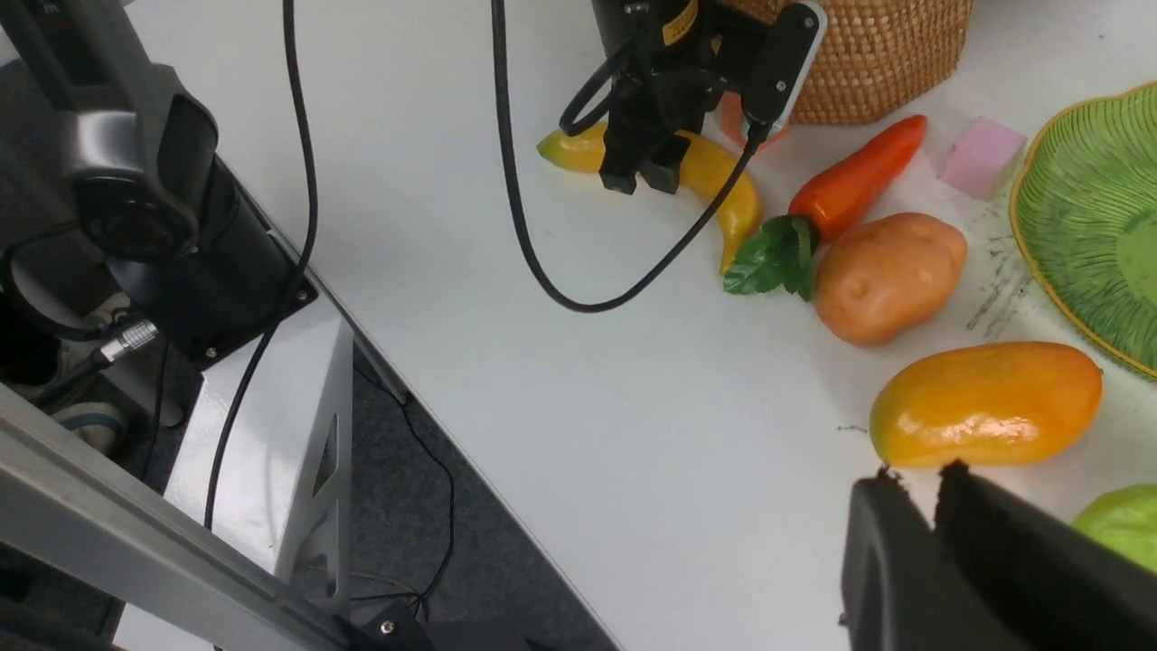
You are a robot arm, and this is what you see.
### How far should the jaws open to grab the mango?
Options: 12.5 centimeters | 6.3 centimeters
6.3 centimeters

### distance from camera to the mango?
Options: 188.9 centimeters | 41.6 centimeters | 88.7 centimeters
41.6 centimeters

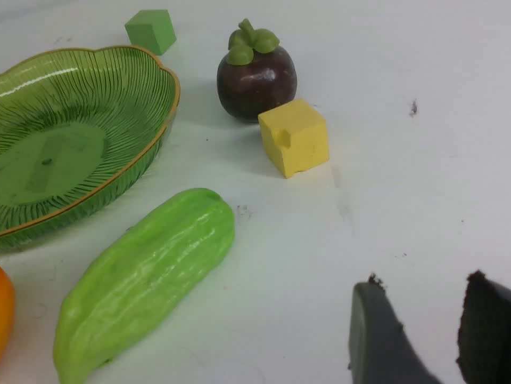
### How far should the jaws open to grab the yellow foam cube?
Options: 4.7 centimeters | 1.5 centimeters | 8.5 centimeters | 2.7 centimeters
4.7 centimeters

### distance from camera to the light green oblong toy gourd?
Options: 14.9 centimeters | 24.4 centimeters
24.4 centimeters

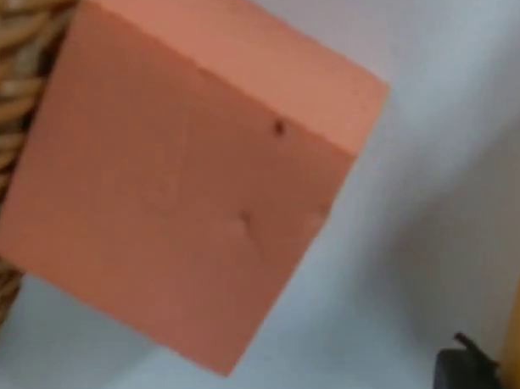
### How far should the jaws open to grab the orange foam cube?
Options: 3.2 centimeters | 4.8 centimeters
3.2 centimeters

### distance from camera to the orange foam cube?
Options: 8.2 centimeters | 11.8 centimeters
8.2 centimeters

